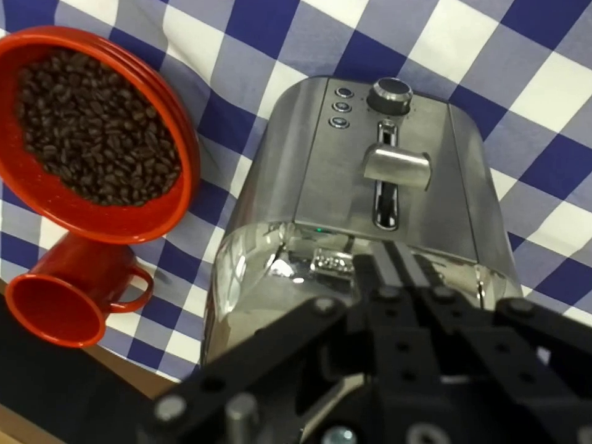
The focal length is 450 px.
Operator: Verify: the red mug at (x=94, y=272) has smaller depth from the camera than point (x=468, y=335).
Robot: No
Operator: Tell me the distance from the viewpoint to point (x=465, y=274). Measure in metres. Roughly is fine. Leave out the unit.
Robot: 0.19
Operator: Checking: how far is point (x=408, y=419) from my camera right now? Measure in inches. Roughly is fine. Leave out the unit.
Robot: 3
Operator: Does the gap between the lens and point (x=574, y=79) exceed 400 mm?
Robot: No
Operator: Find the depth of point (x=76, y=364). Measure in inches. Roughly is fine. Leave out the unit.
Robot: 36
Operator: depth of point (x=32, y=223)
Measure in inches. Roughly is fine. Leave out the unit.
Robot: 18
